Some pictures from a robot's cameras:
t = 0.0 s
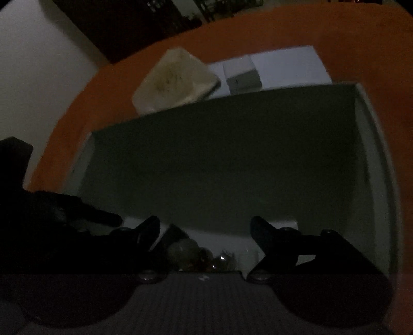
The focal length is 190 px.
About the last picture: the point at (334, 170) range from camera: 20.6cm.
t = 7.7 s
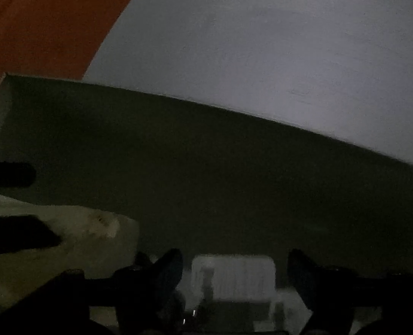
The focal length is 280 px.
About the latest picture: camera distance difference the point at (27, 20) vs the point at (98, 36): 8.8cm.
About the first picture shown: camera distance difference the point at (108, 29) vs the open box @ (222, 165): 88.5cm.
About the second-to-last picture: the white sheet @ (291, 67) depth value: 29.7cm.
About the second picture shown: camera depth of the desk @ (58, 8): 45.4cm.
